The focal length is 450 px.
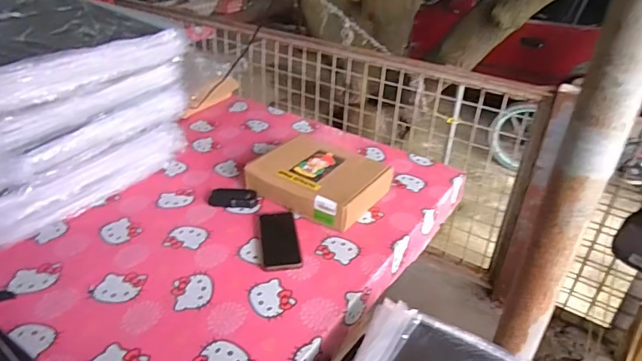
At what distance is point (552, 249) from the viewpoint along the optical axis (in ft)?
1.823

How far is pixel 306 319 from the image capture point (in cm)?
75.9

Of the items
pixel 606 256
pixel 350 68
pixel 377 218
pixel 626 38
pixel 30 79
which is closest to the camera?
pixel 626 38

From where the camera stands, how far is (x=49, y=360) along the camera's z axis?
2.205 ft

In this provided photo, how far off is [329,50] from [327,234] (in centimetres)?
67.7

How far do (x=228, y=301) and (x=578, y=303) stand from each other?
1.003 m

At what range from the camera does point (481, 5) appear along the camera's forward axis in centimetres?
214.2

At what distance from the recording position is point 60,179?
89.5 centimetres

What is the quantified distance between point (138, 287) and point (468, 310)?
0.992m

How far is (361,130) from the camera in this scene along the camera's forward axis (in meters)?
1.419

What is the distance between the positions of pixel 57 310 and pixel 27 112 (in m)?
0.342

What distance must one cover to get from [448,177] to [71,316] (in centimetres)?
89.5

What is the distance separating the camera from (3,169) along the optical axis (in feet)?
2.719

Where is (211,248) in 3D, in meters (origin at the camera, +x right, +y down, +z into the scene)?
(-0.224, 0.138, 0.917)

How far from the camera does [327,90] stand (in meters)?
1.443

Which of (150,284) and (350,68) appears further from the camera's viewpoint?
(350,68)

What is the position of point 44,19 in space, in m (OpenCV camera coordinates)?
(-0.623, -0.362, 1.012)

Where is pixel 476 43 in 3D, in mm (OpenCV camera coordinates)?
(782, -691, 2260)

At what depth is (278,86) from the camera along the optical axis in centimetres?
156.9

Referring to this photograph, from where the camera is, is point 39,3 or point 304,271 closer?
point 304,271

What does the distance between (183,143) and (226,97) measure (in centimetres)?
50.7

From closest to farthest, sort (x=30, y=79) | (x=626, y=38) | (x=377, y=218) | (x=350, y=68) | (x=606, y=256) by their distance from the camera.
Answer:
(x=626, y=38)
(x=30, y=79)
(x=377, y=218)
(x=606, y=256)
(x=350, y=68)

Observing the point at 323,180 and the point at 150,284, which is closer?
the point at 150,284
